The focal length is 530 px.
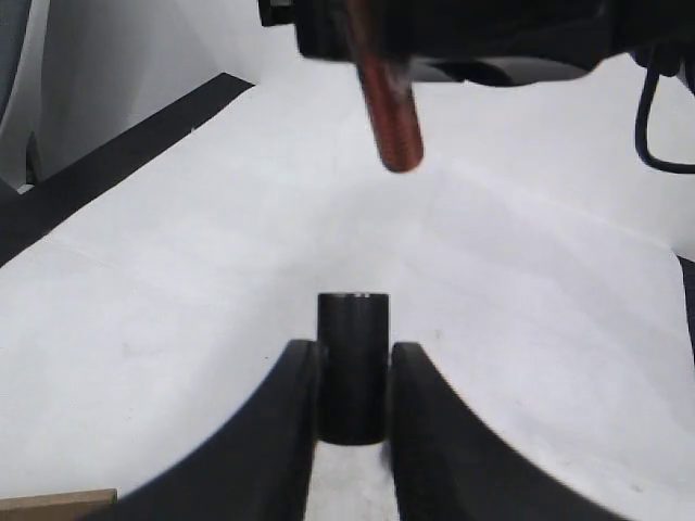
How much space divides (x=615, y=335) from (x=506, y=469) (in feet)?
1.666

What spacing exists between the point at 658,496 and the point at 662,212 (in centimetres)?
35.3

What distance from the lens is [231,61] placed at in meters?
0.711

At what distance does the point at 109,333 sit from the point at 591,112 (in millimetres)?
529

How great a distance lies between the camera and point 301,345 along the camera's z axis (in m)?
0.112

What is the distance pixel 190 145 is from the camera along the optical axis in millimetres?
579

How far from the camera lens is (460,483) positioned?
67 millimetres

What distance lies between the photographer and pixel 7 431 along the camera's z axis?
32.5 cm

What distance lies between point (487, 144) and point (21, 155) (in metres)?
0.552

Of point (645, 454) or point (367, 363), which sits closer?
point (367, 363)

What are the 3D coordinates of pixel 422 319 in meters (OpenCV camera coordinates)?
(0.066, 0.073, 0.472)

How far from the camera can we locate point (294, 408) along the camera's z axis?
0.087m

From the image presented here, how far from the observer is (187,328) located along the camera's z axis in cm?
40.9

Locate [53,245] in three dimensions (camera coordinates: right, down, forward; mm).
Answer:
(-238, 7, 437)

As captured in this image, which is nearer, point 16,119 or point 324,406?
point 324,406

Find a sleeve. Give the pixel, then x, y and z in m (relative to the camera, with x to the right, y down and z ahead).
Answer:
(354,327), at (0.001, 0.019, 0.113)

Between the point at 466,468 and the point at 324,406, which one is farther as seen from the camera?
the point at 324,406

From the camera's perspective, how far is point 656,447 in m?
0.430
